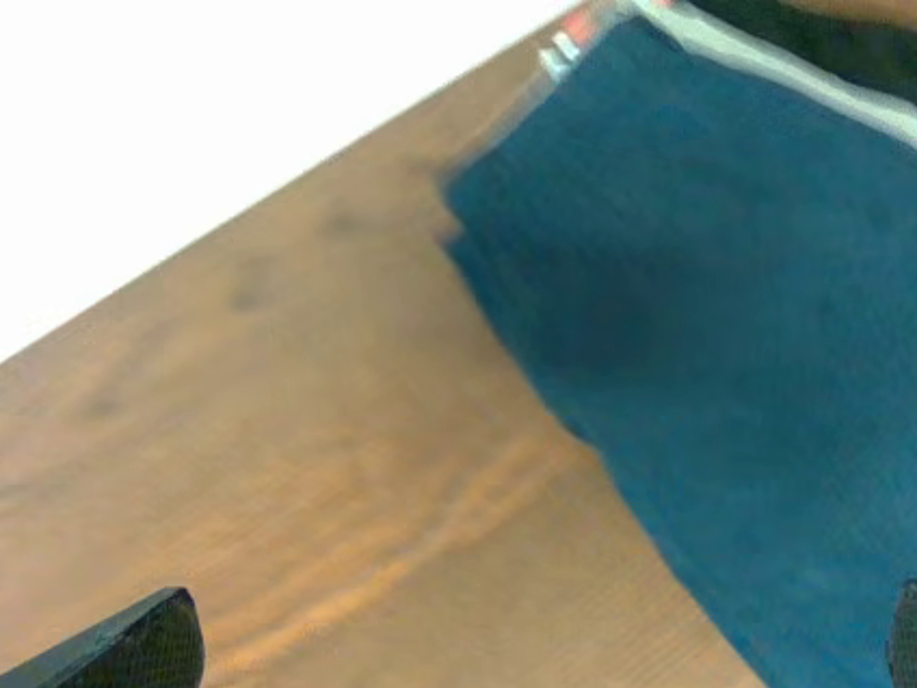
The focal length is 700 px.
> If the hand keeps moving straight where it points, how far until the fingertips are level with the navy garment at pixel <887, 368>?
Around 30.1 cm to go.
> Left or right: where is the navy garment at pixel <887, 368> relative to the jaws?
Should be right.
